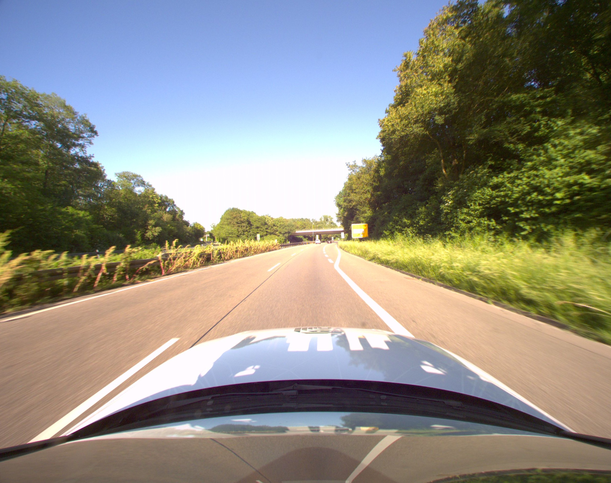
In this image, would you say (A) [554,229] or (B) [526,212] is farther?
(B) [526,212]

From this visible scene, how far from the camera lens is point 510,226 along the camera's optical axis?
388 inches

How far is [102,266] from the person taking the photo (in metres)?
7.39

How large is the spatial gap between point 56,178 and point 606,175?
225 feet

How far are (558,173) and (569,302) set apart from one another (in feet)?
20.2

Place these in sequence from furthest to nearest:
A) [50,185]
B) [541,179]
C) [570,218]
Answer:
1. [50,185]
2. [541,179]
3. [570,218]

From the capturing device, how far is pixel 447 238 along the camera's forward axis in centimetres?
1407

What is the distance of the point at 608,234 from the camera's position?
6.57 m

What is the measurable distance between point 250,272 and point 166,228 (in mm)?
70463

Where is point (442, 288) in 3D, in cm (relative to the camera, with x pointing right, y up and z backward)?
(412, -148, -708)

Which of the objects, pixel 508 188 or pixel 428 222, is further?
pixel 428 222

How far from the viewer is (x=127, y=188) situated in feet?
229

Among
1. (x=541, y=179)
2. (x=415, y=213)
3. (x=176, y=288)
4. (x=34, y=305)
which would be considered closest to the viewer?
(x=34, y=305)

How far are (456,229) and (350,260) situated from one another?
21.9 feet

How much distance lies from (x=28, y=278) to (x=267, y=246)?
26.3 m

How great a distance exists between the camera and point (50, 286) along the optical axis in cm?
603

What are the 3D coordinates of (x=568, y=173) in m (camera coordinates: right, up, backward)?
(8.68, 2.20, -7.66)

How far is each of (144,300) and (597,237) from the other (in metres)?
12.6

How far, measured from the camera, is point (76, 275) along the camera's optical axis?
275 inches

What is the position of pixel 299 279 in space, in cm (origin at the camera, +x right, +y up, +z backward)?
(-35, -143, -833)

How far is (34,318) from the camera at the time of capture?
4.17 meters

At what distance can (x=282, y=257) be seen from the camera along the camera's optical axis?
1830cm

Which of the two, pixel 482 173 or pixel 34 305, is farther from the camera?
pixel 482 173
